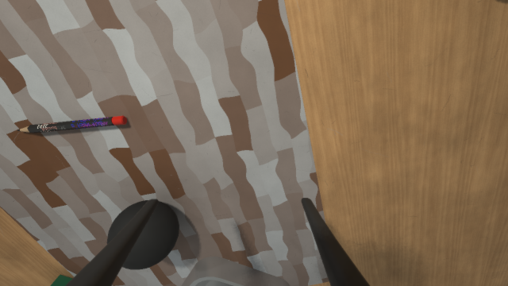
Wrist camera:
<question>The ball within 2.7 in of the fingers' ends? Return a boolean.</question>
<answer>False</answer>
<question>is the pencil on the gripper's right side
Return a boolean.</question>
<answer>False</answer>
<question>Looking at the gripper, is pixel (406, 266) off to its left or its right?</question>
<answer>Right</answer>
